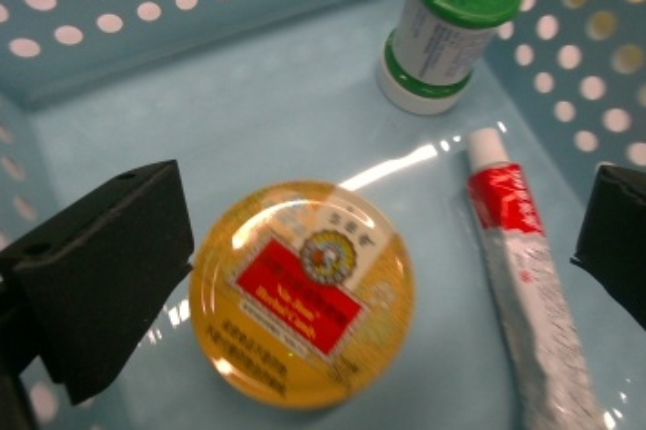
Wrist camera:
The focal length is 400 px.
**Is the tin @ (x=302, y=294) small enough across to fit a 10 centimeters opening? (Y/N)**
Y

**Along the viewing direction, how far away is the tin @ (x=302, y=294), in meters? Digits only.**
0.122

